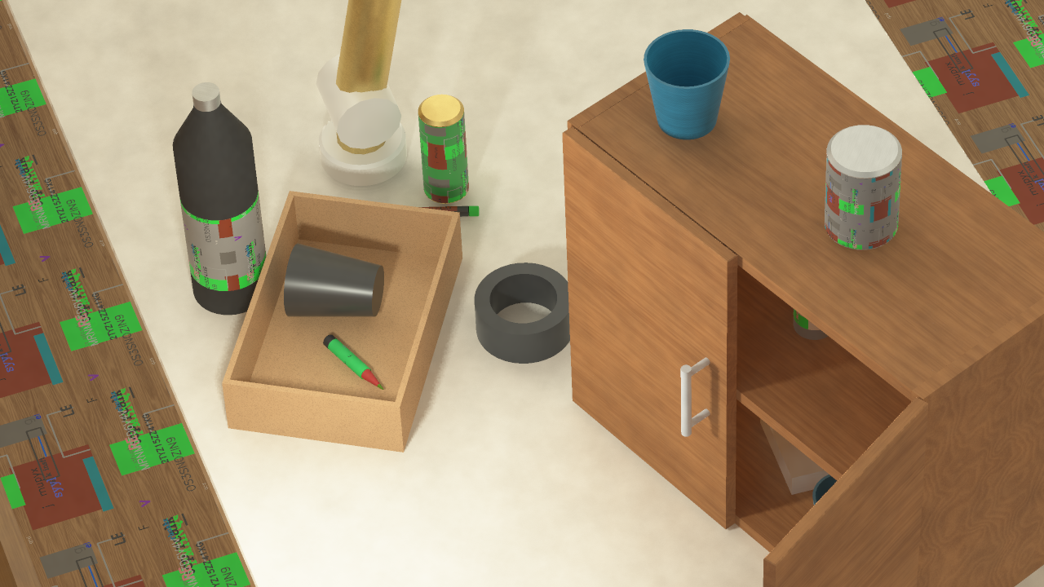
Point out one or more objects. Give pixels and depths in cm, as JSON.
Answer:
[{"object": "bottle", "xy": [219, 204], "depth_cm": 428.0}, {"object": "cup", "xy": [687, 81], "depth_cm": 400.5}]

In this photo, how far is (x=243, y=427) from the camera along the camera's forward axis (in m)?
4.288

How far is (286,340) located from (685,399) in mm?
574

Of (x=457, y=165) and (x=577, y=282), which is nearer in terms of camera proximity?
(x=577, y=282)

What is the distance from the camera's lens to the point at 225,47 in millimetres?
4715

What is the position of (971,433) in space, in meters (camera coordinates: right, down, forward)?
(0.445, 0.139, 3.836)

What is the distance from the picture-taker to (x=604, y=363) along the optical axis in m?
4.190

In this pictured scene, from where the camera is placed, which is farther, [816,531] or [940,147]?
[940,147]

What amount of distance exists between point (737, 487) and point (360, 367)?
1.486 ft

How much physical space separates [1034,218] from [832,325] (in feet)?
6.470

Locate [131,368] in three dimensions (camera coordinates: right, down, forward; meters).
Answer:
(-0.561, 0.108, 5.570)

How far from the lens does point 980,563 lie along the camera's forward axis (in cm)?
401.7

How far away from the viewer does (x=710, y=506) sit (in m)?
4.167

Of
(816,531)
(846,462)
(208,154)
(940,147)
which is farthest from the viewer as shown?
(940,147)

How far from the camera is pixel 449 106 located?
443.9 centimetres

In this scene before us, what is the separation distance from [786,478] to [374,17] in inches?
28.02

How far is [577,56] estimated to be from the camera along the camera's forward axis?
4.683m

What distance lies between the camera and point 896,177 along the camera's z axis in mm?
3809
